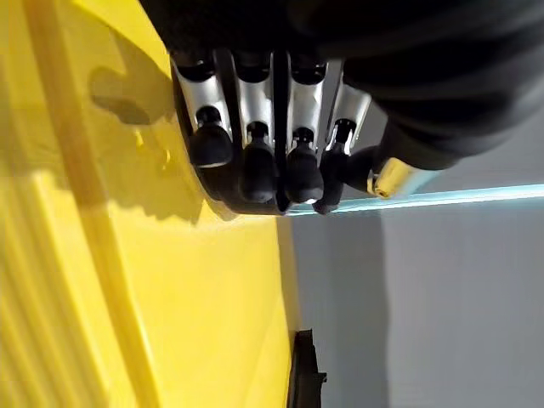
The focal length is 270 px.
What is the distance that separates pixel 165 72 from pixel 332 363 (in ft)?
3.13

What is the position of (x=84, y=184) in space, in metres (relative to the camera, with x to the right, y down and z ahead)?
(-0.071, -0.013, 0.099)

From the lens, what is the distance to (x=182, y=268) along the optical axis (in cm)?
16.3

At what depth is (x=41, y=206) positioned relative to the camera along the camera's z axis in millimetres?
84

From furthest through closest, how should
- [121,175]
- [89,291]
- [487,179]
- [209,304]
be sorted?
[487,179], [209,304], [121,175], [89,291]

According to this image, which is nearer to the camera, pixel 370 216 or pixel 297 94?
pixel 297 94

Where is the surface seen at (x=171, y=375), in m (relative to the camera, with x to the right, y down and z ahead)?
(-0.055, 0.083, 0.140)

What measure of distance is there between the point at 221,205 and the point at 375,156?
15.3 centimetres

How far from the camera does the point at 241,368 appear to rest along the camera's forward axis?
0.736 ft

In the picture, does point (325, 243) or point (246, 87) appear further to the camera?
point (325, 243)

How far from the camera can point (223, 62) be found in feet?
0.33

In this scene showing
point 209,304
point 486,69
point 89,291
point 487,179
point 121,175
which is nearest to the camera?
point 486,69

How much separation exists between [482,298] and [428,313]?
14.8cm

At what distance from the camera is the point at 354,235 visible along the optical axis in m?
0.80

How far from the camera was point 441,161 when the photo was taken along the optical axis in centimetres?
7.1

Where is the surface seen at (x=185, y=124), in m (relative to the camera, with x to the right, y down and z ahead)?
(-0.058, -0.061, 0.171)

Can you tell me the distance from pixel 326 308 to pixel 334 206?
789 millimetres

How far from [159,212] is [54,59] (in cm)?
7.4

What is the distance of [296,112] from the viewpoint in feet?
0.34

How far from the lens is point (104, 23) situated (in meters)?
0.11

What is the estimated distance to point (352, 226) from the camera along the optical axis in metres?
0.79

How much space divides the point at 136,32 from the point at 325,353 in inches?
37.41

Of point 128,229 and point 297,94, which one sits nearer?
point 297,94
